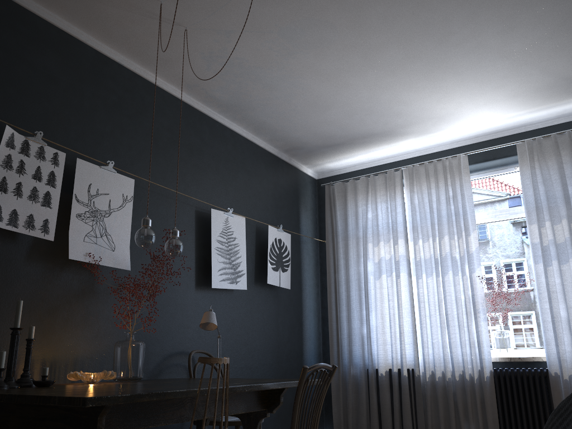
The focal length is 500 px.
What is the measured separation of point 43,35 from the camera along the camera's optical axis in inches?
123

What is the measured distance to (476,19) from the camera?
3293mm

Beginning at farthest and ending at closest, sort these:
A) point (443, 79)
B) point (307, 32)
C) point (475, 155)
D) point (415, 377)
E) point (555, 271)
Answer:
point (475, 155), point (415, 377), point (555, 271), point (443, 79), point (307, 32)

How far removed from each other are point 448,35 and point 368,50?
1.82 feet

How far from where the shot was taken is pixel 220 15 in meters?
3.22

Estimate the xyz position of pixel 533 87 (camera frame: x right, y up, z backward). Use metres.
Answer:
(2.06, 1.13, -4.13)

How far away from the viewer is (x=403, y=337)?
4820 millimetres

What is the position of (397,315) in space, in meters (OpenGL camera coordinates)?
(1.12, -0.94, -4.97)

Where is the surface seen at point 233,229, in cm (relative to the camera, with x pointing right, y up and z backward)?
(-46, -6, -432)

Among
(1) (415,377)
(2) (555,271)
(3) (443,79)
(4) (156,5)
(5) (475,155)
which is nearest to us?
(4) (156,5)

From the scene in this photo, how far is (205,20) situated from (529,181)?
10.4 ft

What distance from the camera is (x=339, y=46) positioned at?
140 inches

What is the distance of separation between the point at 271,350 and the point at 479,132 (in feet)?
9.73

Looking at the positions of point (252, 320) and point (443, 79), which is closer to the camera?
point (443, 79)

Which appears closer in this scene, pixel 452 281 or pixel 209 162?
pixel 209 162

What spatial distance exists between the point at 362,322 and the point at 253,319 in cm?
125

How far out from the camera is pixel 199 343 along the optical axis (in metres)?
3.88

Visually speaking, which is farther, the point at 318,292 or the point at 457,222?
the point at 318,292

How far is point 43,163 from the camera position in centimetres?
289

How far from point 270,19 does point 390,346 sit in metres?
3.27

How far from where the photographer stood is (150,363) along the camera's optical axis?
3.44m

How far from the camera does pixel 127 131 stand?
3.60m

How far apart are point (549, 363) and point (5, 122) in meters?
4.35
